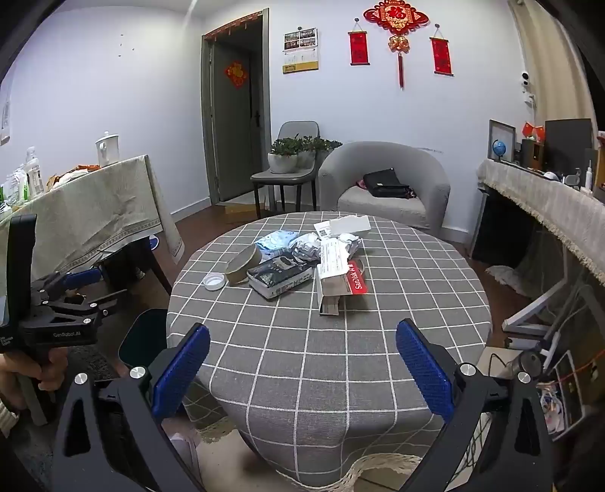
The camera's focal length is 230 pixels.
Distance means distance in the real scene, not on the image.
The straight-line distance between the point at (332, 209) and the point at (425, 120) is 1.01 meters.
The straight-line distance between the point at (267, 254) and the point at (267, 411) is 0.24 meters.
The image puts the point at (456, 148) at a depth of 1.27 meters.
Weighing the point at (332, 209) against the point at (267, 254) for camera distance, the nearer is the point at (267, 254).
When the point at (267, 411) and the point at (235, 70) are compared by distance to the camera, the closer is the point at (267, 411).
